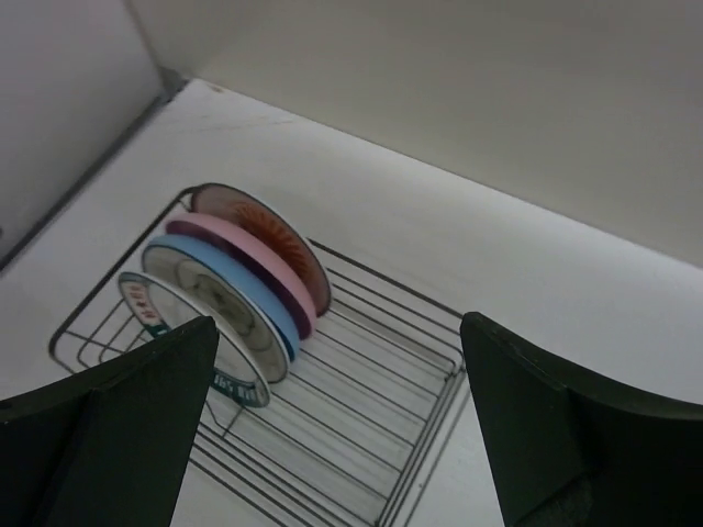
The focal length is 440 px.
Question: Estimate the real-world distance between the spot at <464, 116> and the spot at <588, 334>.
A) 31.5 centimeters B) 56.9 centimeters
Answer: A

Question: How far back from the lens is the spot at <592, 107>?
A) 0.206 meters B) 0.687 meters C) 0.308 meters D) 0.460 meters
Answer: D

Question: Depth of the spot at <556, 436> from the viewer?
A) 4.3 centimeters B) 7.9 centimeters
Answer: B

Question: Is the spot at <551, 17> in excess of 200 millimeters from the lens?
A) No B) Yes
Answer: B

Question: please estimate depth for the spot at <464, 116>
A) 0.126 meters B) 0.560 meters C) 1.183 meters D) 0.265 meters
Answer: B

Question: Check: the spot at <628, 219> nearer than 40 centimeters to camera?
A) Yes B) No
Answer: B

